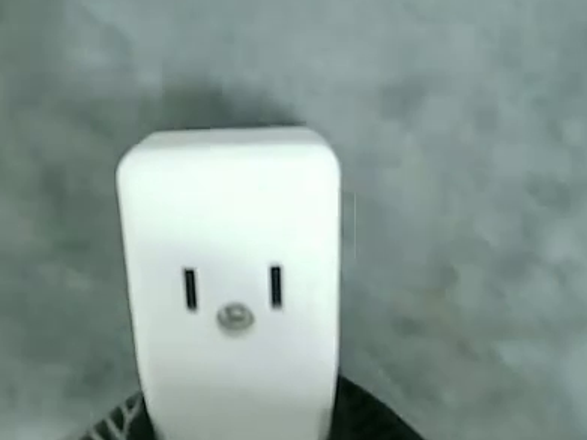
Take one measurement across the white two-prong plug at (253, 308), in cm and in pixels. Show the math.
Physical size: about 3.0 cm
Edges: (132, 312), (339, 306)
Apparent size = sqrt((339 - 132)^2 + (312 - 306)^2) = 207 px
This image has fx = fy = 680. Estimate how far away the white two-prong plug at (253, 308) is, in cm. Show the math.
Depth = focal length * physical size / apparent size = 680 * 3.0 / 207 = 9.9 cm
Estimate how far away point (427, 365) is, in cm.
12.1
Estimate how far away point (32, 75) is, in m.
0.104
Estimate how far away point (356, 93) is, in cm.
10.4
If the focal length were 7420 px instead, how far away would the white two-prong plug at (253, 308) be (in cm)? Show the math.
Depth = focal length * physical size / apparent size = 7420 * 3.0 / 207 = 107.5 cm
